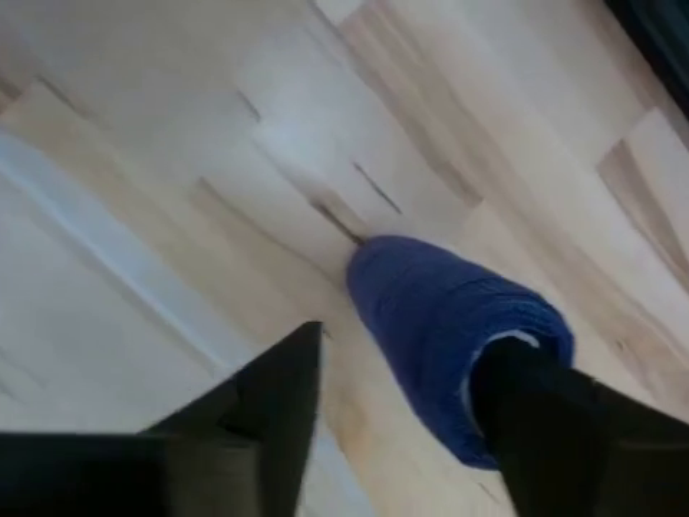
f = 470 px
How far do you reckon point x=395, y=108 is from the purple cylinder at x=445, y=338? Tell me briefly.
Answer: Approximately 11.8 centimeters.
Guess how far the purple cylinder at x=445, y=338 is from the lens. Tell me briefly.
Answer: About 9.2 centimeters from the camera.
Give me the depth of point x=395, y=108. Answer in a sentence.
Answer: The depth is 18.2 centimeters.
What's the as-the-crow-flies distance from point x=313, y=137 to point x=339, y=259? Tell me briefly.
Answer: Around 4.9 centimeters, point to point.
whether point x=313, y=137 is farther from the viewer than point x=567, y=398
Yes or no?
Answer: yes
